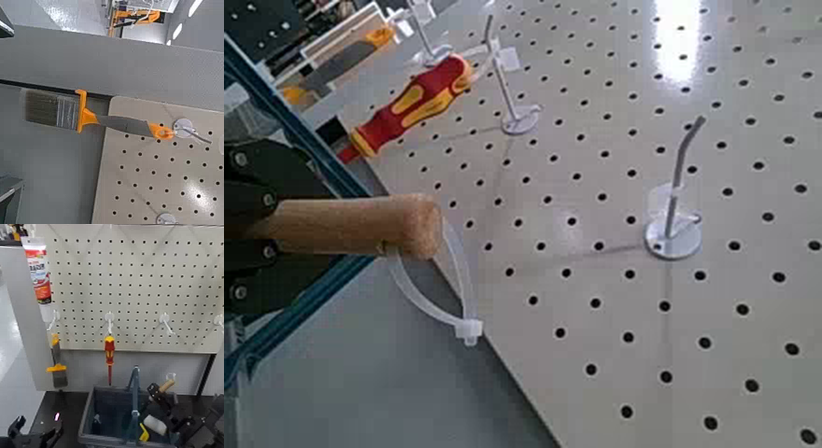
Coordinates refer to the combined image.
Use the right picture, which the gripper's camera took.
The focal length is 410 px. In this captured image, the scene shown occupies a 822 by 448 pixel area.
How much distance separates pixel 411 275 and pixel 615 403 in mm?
198

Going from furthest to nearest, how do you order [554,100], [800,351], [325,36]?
1. [325,36]
2. [554,100]
3. [800,351]

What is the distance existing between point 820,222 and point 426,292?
10.86 inches

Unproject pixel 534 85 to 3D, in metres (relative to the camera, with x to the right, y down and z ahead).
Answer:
(0.011, -0.133, 0.388)

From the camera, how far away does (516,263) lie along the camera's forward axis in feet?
0.951

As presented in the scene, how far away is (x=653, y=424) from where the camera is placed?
0.214m

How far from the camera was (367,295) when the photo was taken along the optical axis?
0.347 m

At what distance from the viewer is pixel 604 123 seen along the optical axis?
1.107 feet

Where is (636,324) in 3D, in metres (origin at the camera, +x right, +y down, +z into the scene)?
(0.067, 0.060, 0.245)

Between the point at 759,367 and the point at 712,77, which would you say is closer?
the point at 759,367

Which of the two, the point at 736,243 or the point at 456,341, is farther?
the point at 456,341

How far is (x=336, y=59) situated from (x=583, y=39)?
24.8 cm

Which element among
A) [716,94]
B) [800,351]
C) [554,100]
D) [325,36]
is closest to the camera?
[800,351]

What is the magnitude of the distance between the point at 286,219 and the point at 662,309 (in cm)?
21.0

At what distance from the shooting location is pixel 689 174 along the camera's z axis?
289 mm

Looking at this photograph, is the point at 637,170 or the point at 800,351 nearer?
the point at 800,351

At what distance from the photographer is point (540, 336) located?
0.842 feet

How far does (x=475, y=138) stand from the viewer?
372 millimetres

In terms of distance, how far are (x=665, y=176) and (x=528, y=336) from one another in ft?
0.491

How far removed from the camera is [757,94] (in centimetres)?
31.0

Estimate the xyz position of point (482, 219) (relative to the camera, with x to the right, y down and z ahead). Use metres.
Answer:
(-0.032, -0.004, 0.320)

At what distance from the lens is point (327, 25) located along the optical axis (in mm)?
570

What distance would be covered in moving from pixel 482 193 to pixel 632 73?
16.9cm
